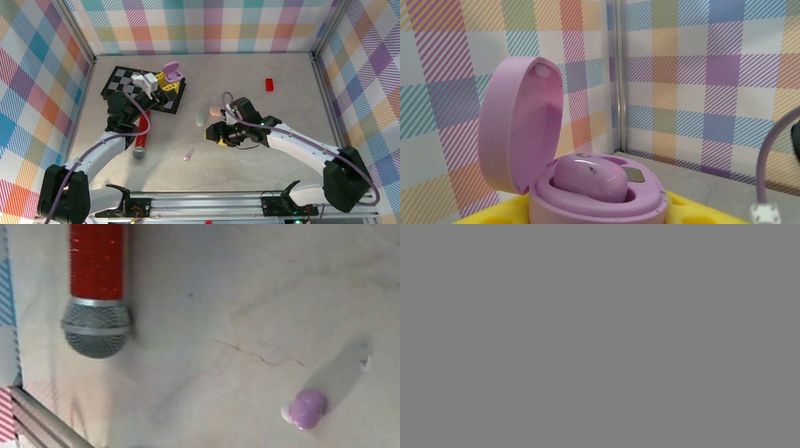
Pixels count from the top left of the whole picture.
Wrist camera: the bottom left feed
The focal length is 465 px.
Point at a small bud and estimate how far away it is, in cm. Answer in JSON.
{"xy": [306, 405], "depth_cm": 23.3}
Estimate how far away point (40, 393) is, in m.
0.569
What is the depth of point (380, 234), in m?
0.195
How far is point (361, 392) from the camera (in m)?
0.217
